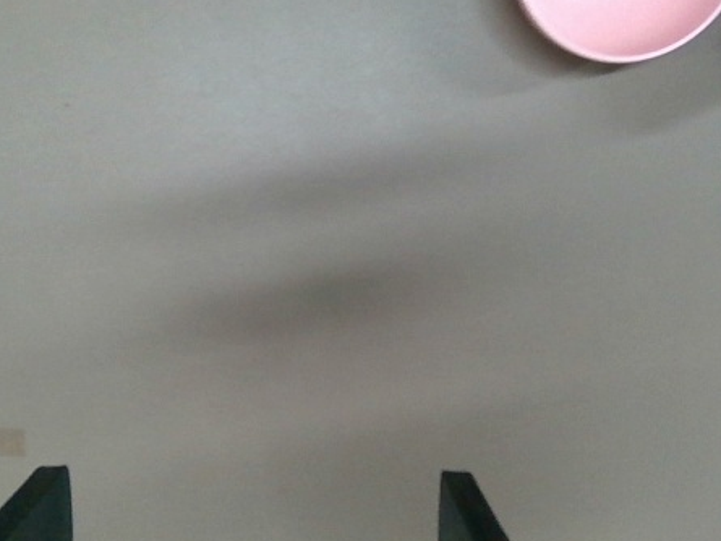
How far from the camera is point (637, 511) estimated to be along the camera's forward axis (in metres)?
0.515

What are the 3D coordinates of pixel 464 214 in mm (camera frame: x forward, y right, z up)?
(447, 72, 39)

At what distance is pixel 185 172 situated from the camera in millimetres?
424

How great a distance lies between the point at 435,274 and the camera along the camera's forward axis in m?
0.456

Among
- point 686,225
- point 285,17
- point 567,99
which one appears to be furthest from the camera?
point 686,225

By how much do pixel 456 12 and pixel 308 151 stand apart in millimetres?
133

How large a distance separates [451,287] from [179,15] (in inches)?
10.42

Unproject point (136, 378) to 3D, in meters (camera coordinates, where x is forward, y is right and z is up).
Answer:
(0.456, -0.167, -0.080)

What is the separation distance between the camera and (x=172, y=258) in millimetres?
437

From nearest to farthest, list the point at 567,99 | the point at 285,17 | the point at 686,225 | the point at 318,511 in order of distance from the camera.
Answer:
the point at 285,17, the point at 567,99, the point at 686,225, the point at 318,511

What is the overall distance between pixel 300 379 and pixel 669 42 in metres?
0.324

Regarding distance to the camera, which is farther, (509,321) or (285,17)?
(509,321)

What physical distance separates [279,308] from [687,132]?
30.8 cm

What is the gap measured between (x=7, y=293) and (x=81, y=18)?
20.2 centimetres

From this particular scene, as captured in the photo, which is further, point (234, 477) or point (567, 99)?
point (234, 477)

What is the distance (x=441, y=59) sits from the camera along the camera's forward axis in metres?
0.421

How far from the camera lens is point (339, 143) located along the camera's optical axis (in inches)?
16.87

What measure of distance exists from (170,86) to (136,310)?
0.161 metres

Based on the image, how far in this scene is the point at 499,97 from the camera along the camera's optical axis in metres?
0.431

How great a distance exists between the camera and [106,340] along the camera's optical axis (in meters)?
0.447

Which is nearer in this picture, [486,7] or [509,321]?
[486,7]

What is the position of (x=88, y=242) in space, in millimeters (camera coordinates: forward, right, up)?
(430, -194, 20)

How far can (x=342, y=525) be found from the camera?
498 mm
